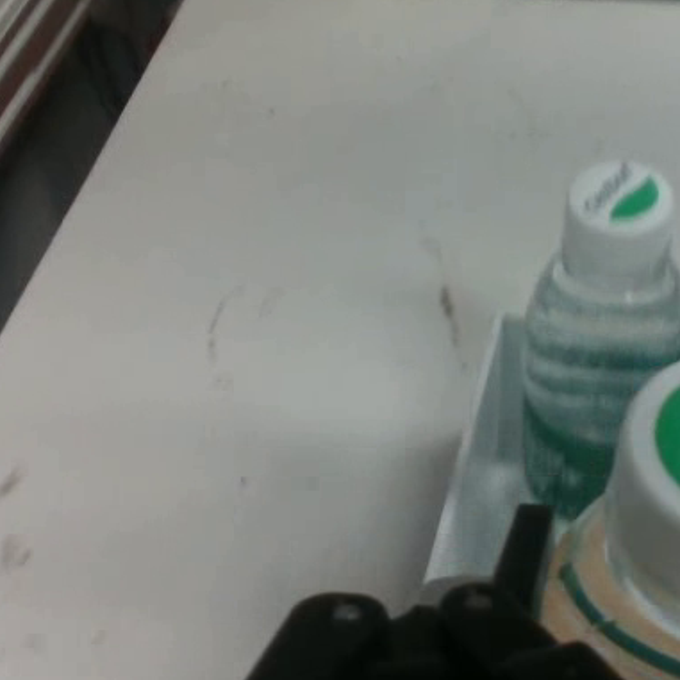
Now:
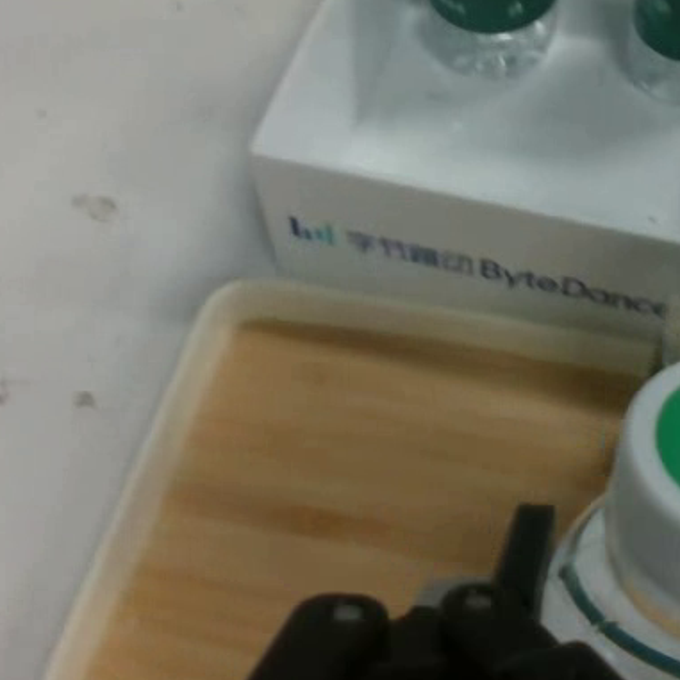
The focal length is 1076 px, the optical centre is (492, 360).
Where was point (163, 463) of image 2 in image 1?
out of view
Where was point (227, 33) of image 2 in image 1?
[303, 517]
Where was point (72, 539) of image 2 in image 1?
out of view
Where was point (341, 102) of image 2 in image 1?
hidden
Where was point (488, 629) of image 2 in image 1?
on the gripper
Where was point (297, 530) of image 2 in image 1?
out of view
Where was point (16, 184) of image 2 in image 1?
out of view
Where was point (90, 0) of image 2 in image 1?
[149, 486]
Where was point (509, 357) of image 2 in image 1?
out of view
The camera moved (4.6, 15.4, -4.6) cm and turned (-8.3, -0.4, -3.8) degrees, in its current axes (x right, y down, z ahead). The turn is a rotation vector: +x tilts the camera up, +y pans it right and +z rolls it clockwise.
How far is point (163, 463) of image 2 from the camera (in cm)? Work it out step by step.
In image 1: out of view, so can't triangulate
Estimated depth ≈ 40.4 cm
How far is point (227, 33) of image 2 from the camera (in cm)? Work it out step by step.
In image 1: (303, 517)
Lens distortion: small
Without the rotation = (303, 517) rotated by (8.3, 0.4, 3.8) degrees = (308, 348)
Disparity in y = 348 - 33 = 315 px
Pixels from centre = 348 - 360 = -12 px
Depth = (focal length × move down - pixels from centre × move ahead) / disparity = (1076 × 15.4 - (-12) × (-4.6)) / 315 = (16570.4 - 55.2) / 315 = 16515.2 / 315 = 52.4 cm
